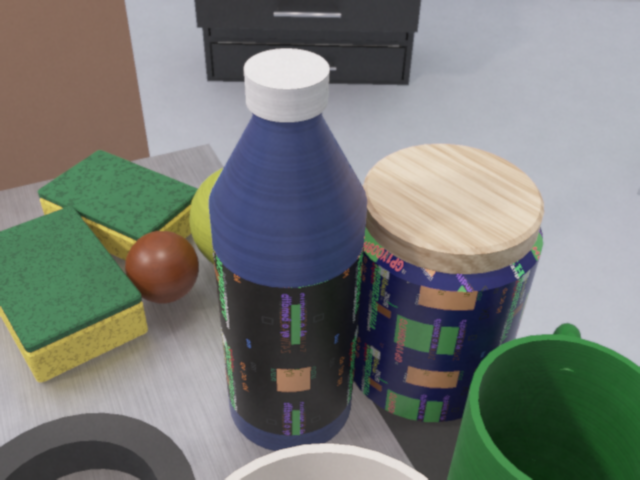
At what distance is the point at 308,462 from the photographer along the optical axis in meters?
0.23

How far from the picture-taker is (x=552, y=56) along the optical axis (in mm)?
2409

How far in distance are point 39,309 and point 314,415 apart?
0.16 metres

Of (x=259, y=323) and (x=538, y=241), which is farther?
(x=538, y=241)

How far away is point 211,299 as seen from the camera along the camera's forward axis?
0.43 m

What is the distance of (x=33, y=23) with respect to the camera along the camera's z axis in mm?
656

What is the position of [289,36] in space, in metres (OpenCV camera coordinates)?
(-0.090, -0.603, 2.120)

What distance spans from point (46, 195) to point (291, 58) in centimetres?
26.4

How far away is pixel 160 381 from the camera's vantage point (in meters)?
0.39

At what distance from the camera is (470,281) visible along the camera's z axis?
302mm

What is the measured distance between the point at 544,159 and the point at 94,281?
5.654 ft

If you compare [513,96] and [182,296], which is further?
[513,96]

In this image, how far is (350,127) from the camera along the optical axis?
6.702ft

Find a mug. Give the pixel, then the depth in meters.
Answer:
(551,412), 0.306 meters

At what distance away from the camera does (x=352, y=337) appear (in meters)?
0.33

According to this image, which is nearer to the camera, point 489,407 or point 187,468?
point 489,407

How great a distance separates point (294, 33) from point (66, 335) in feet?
6.11

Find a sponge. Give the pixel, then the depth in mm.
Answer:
(120, 200), 457 mm

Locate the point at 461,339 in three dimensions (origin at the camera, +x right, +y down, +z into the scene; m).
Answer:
(0.064, 0.045, 0.321)
